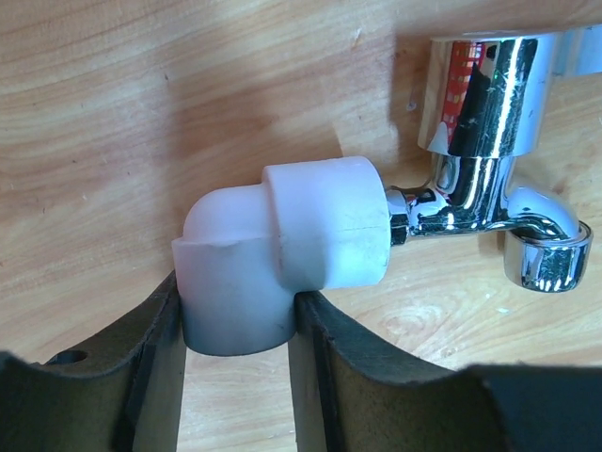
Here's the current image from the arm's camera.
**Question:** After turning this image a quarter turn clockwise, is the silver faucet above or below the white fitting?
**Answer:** Below

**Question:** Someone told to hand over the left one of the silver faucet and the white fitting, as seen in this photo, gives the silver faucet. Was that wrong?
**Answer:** Yes

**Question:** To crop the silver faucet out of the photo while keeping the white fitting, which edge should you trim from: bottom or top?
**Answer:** Top

